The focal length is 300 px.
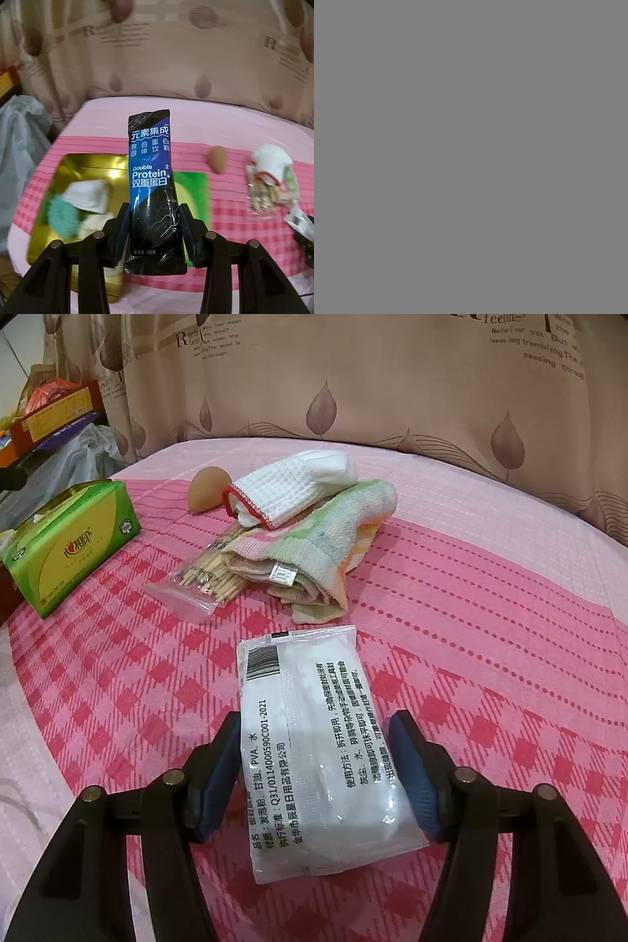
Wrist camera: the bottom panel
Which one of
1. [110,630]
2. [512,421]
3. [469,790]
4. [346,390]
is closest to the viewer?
[469,790]

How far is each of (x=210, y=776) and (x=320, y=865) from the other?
4.5 cm

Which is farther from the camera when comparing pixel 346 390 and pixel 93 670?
pixel 346 390

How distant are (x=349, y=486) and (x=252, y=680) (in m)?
0.13

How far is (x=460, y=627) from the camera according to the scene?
0.15 m

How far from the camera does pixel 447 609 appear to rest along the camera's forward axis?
0.533 ft

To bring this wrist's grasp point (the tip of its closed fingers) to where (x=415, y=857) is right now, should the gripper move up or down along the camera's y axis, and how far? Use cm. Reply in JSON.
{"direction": "down", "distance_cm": 4.2}

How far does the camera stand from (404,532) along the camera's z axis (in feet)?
0.72

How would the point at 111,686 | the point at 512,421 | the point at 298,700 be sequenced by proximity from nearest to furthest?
1. the point at 298,700
2. the point at 111,686
3. the point at 512,421

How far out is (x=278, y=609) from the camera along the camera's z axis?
167 millimetres

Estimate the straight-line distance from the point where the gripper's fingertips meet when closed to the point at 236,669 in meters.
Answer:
0.05

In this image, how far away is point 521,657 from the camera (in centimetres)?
13.6

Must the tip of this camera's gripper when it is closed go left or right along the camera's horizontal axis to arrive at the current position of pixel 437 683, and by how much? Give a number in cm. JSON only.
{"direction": "right", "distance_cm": 5.5}

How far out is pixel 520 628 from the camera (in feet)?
0.49

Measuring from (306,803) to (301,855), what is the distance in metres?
0.02

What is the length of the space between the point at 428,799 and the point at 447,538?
7.99 inches

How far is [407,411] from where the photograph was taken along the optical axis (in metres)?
0.32

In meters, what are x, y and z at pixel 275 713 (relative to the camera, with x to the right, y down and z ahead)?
(-0.014, 0.030, 0.103)

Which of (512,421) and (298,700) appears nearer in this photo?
(298,700)

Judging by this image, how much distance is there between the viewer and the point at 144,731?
0.12 metres

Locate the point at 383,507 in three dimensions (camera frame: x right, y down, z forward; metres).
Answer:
(0.045, -0.079, 0.179)

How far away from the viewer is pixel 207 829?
60 millimetres

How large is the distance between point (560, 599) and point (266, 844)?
0.24 meters

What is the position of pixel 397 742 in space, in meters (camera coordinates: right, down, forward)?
(0.029, 0.040, 0.095)

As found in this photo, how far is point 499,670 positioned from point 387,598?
75mm

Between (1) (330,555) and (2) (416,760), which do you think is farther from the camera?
(1) (330,555)

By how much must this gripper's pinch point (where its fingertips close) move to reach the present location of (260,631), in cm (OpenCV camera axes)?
(-3.2, -4.0, 2.9)
